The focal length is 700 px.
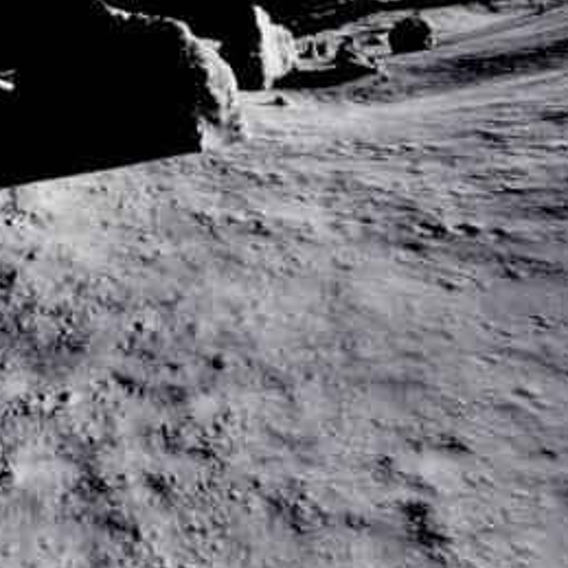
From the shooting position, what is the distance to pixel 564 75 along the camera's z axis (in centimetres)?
5352

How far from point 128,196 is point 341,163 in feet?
28.8

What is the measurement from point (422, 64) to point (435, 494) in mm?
76437

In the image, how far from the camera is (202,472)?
36.2ft

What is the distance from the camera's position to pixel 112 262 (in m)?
21.4

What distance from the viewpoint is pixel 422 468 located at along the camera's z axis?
10.4 meters

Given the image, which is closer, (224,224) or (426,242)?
(426,242)

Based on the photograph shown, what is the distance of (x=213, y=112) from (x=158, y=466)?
86.4 feet

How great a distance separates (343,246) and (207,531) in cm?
1212

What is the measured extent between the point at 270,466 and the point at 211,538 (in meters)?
1.85

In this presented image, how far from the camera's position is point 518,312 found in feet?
49.3

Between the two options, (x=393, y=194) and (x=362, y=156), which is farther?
(x=362, y=156)

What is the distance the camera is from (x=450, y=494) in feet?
32.0

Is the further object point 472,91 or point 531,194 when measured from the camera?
point 472,91

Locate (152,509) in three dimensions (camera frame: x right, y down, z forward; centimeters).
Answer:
(-201, 345, 1022)

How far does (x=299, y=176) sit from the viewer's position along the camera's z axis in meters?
28.7

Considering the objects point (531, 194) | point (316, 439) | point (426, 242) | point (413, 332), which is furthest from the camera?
point (531, 194)

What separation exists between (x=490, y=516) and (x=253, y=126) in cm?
3612

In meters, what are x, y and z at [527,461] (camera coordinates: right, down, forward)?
(3.61, 2.67, 10.23)

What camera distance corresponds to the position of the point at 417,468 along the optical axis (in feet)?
34.2

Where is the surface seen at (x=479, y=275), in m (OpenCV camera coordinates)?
(4.67, -0.10, 17.28)

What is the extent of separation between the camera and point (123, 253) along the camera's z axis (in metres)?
22.0

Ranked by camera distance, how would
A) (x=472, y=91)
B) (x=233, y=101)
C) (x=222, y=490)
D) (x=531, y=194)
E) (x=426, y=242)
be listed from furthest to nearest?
(x=472, y=91)
(x=233, y=101)
(x=531, y=194)
(x=426, y=242)
(x=222, y=490)
